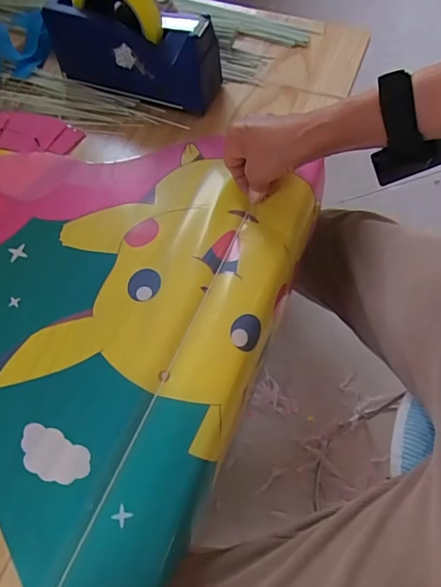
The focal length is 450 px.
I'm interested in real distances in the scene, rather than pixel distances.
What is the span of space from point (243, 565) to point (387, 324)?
0.284m

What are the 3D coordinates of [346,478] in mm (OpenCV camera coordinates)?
(235, 347, 838)

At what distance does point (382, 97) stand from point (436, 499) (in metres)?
0.328

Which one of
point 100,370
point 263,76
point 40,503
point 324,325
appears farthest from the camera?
point 324,325

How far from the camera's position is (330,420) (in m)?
0.897

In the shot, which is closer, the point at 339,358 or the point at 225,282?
the point at 225,282

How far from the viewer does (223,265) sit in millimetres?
466

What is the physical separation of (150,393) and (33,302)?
0.160 meters

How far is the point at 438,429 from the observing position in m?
0.393

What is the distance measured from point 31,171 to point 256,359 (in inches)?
13.49

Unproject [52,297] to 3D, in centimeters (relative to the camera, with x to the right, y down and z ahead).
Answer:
(-17.4, 0.4, 46.1)

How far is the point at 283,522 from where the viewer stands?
0.811 meters

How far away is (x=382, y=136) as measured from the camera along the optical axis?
15.31 inches

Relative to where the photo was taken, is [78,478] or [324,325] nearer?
[78,478]

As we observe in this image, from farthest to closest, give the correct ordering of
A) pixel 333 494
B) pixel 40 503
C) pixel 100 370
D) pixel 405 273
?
1. pixel 333 494
2. pixel 405 273
3. pixel 100 370
4. pixel 40 503

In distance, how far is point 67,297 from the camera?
46.0 centimetres

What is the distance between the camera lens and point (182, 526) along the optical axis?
36.5 centimetres

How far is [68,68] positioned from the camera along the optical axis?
574 mm

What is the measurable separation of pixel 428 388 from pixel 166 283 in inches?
10.70

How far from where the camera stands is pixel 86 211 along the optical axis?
1.684 feet

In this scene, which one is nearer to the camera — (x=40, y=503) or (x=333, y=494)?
(x=40, y=503)

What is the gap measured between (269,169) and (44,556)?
381 millimetres

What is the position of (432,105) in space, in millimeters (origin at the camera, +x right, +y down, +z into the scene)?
(167, -147, 352)
